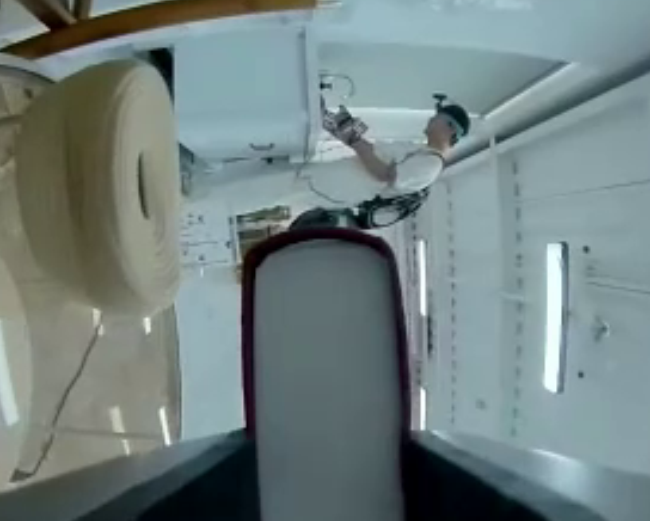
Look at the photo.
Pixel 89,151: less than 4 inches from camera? nope
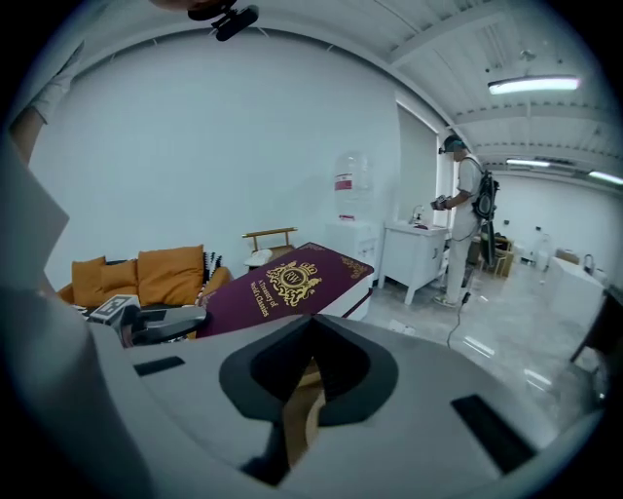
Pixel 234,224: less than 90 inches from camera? yep
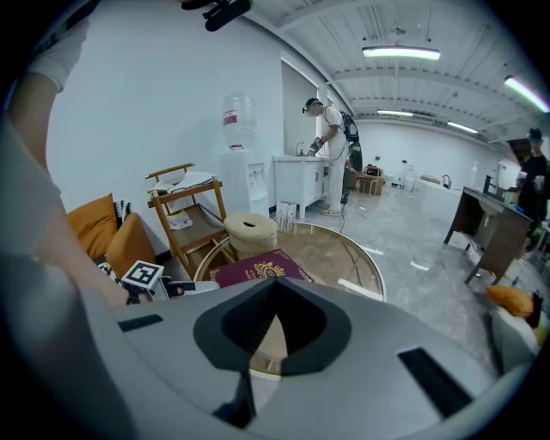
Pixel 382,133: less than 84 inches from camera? nope
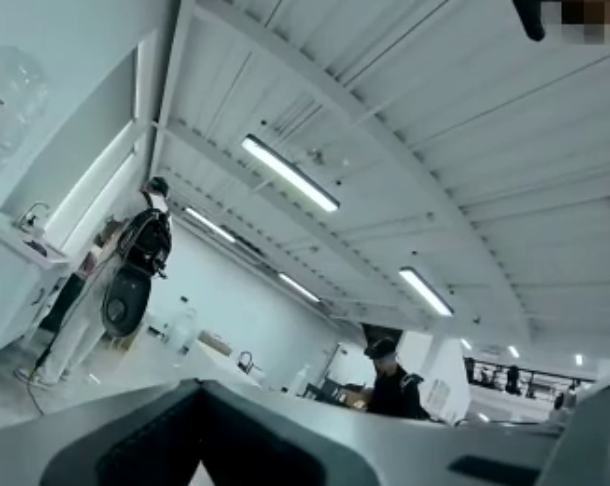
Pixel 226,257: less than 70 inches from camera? nope
